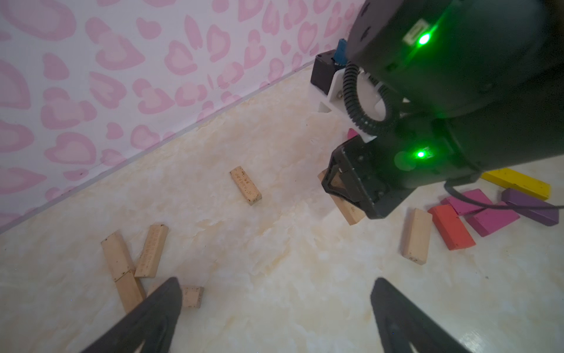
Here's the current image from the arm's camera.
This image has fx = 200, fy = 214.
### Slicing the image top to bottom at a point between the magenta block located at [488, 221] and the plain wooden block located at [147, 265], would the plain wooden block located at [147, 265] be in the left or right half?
left

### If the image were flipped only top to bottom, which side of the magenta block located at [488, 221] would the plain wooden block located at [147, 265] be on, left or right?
left

